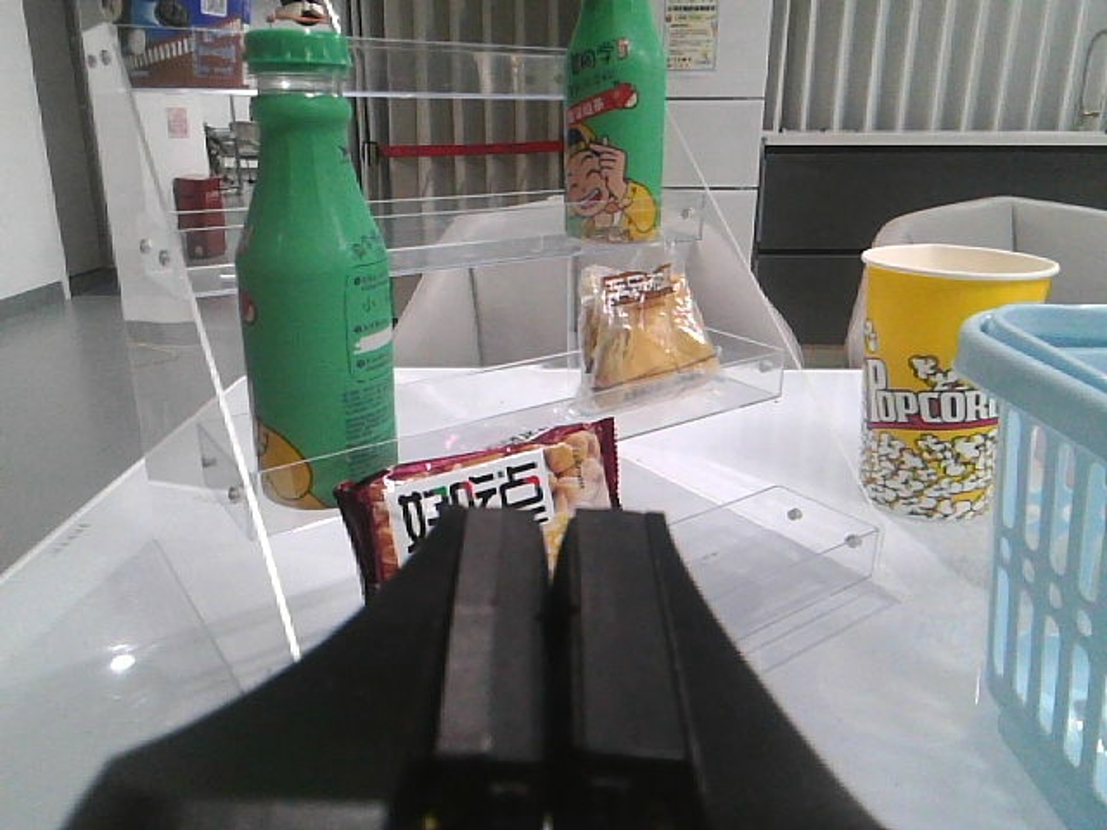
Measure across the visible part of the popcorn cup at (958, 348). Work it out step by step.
Physical span ≈ 19.6 cm
Endpoints: (957, 518), (960, 246)
Apparent span = sqrt((960 - 957)^2 + (518 - 246)^2) = 272 px
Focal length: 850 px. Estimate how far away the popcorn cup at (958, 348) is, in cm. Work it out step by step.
Depth = focal length * physical span / apparent span = 850 * 19.6 / 272 = 61.2 cm
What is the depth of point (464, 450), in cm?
39.6
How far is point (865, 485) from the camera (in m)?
0.634
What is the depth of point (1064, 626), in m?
0.330
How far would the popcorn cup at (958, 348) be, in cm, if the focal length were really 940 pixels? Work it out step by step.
Depth = focal length * physical span / apparent span = 940 * 19.6 / 272 = 67.7 cm
